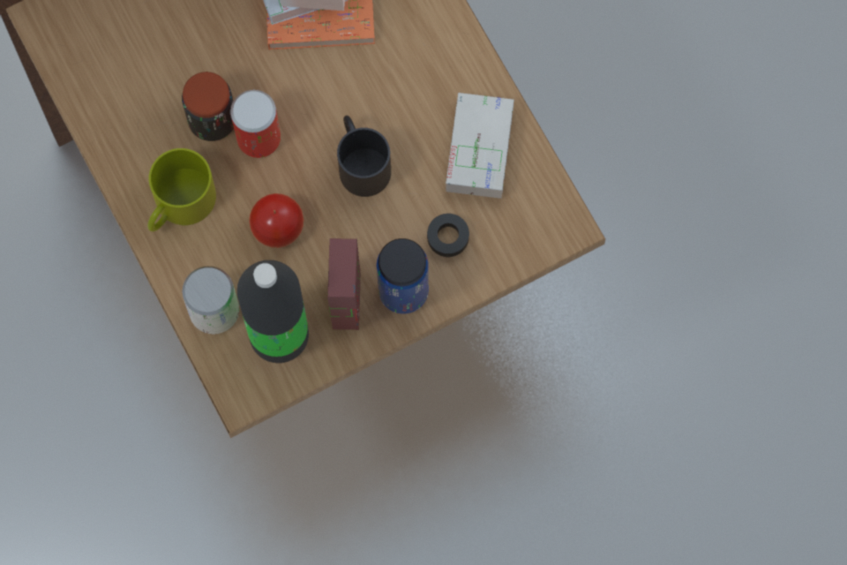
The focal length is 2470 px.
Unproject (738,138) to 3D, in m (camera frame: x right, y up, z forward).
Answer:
(0.558, 0.255, 4.379)

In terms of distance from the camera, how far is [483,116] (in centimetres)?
369.3

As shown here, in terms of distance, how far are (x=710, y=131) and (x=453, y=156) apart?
2.786ft

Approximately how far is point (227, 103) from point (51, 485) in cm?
90.7

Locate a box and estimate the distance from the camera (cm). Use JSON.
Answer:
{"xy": [344, 283], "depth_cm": 348.1}

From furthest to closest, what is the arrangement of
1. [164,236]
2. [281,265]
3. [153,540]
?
[153,540] → [164,236] → [281,265]

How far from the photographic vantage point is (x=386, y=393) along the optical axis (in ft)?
13.949

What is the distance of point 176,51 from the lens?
3.767m

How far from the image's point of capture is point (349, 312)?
139.68 inches

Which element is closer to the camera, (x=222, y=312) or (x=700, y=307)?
(x=222, y=312)

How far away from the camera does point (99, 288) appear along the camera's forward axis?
4307mm

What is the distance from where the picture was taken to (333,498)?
4.200 metres

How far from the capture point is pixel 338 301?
3.496 metres

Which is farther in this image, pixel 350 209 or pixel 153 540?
pixel 153 540

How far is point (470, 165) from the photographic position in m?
3.671

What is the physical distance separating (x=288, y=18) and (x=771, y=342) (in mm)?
1083

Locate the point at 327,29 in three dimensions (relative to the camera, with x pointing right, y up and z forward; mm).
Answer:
(-145, 383, 3749)

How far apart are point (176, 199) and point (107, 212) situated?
0.676 meters
